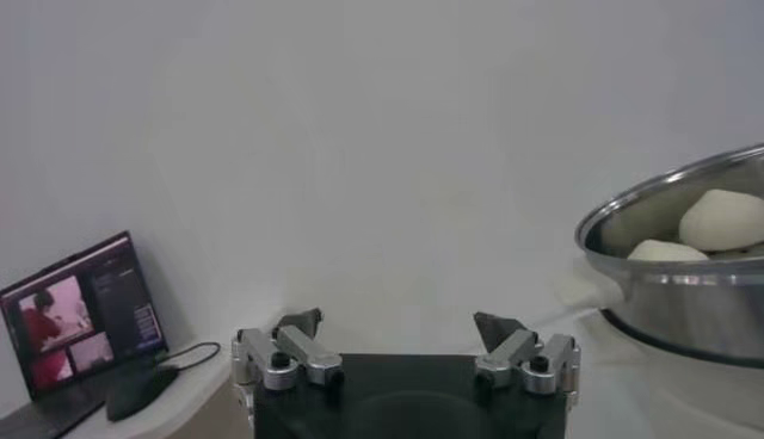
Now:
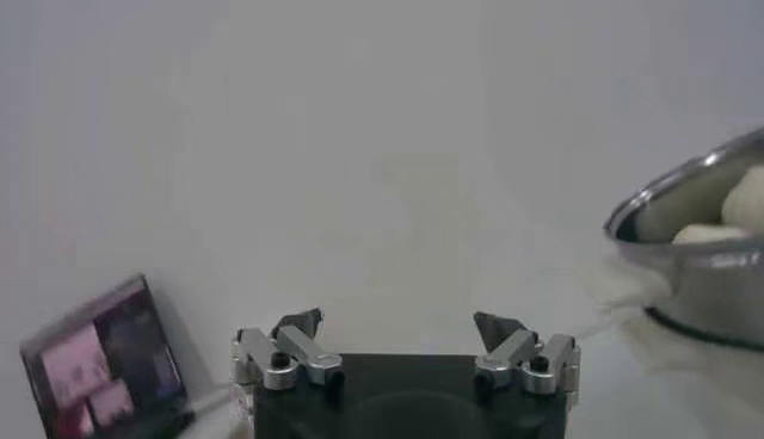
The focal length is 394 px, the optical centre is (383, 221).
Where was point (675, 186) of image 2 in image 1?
[643, 199]
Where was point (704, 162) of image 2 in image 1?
[668, 180]
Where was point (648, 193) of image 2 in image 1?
[617, 204]
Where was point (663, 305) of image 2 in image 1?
[616, 309]
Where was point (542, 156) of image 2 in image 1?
[528, 152]
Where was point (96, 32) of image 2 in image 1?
out of view
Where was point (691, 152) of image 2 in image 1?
[664, 162]
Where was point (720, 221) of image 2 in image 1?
[676, 236]
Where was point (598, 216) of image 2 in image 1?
[572, 213]
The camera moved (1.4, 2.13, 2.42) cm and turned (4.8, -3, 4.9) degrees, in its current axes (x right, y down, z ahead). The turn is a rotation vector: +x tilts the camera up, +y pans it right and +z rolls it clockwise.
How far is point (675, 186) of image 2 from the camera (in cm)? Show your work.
Same point in image 1: (643, 199)
Lens distortion: small
Corrected for the turn = (643, 199) rotated by (-4.8, 3, -4.9) degrees = (671, 208)
Parallax in y = 208 − 186 = 22 px
Pixels from centre = 208 − 221 = -13 px
Depth = (focal length × move down − pixels from centre × move ahead) / parallax = (394 × 2.13 − (-13) × 2.42) / 22 = (839.22 − (-31.46)) / 22 = 870.68 / 22 = 39.6 cm
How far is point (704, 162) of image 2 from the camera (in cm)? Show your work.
Same point in image 1: (668, 180)
Lens distortion: small
Corrected for the turn = (668, 180) rotated by (-4.8, 3, -4.9) degrees = (695, 186)
Parallax in y = 186 − 162 = 24 px
Pixels from centre = 186 − 221 = -35 px
Depth = (focal length × move down − pixels from centre × move ahead) / parallax = (394 × 2.13 − (-35) × 2.42) / 24 = (839.22 − (-84.7)) / 24 = 923.92 / 24 = 38.5 cm
